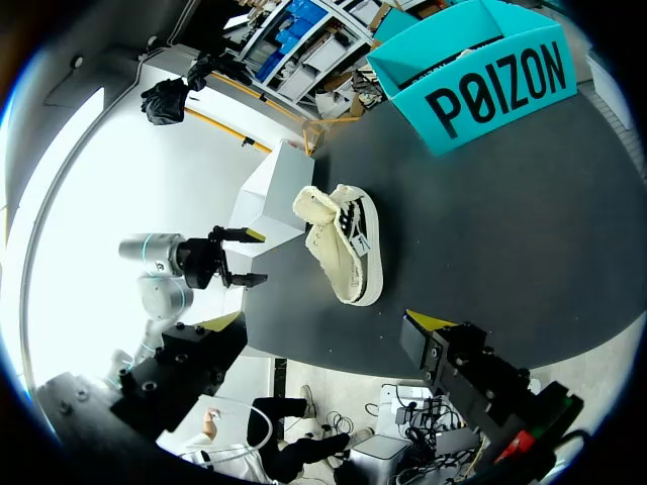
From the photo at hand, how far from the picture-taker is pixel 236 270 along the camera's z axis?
5.320 feet

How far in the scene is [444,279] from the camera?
0.894 ft

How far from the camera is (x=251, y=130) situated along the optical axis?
82.83 inches

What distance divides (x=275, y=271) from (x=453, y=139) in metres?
0.608

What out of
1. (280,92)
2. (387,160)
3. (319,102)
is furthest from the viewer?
(319,102)

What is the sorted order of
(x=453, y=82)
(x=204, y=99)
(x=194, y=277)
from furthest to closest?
(x=204, y=99) > (x=194, y=277) > (x=453, y=82)

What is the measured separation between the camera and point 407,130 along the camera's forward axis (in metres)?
0.416

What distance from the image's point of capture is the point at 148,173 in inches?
49.76

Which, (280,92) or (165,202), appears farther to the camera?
(280,92)

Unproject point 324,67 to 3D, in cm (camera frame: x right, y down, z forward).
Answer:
(-1.2, -174.8, 161.9)

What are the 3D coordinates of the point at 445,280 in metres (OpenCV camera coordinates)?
(0.174, 0.058, 0.270)

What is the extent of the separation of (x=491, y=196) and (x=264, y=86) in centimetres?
248.9

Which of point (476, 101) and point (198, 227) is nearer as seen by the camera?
point (476, 101)

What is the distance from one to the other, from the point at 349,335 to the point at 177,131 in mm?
2227

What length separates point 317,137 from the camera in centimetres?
239.8

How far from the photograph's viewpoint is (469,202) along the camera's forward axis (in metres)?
0.271

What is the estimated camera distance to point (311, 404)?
4.050 ft

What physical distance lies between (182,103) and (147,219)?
2.984ft

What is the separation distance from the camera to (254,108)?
1883 mm

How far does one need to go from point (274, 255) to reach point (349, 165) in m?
0.386

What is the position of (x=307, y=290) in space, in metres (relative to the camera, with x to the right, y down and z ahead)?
(-0.042, 0.122, 0.510)

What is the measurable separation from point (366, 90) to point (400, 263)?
5.678 feet

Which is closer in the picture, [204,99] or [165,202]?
[165,202]
